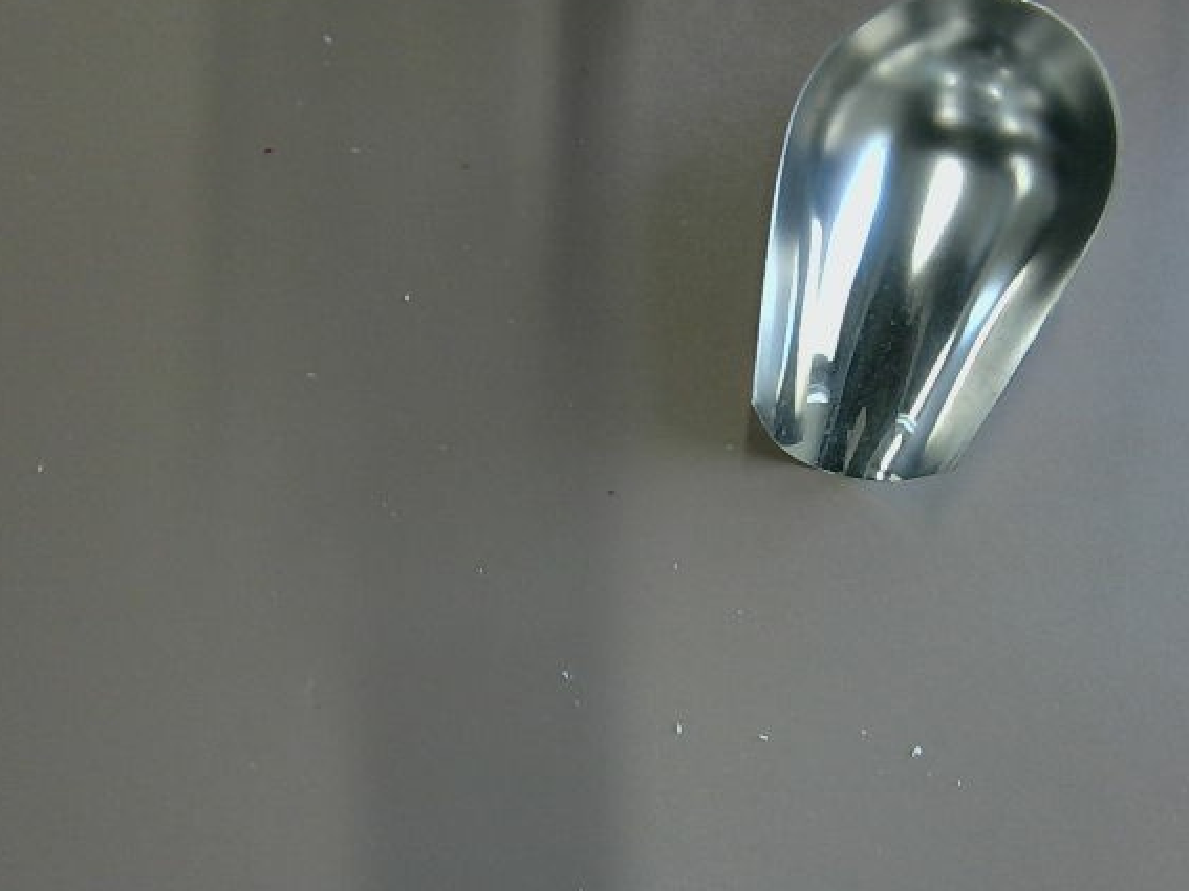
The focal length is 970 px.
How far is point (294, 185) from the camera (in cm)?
33.4
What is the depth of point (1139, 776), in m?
0.324
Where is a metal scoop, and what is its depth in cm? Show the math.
Position in the image: (930, 263)
Endpoints: (773, 196), (1076, 263)
Span in the image = sqrt((1076 - 773)^2 + (263 - 196)^2) = 310 px
Real span: about 9.3 cm
Distance = focal length * real span / span in the image = 970 * 9.3 / 310 = 29.1 cm
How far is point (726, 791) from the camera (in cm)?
33.1
